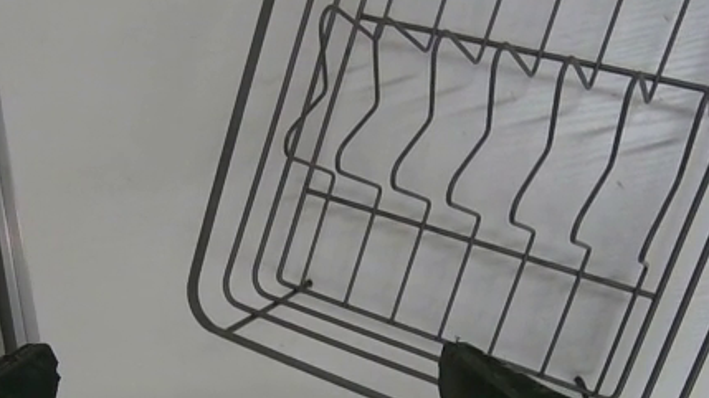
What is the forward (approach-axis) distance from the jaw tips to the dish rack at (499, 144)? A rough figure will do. 9 in.
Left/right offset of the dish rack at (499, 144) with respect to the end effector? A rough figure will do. Right: 6 in.
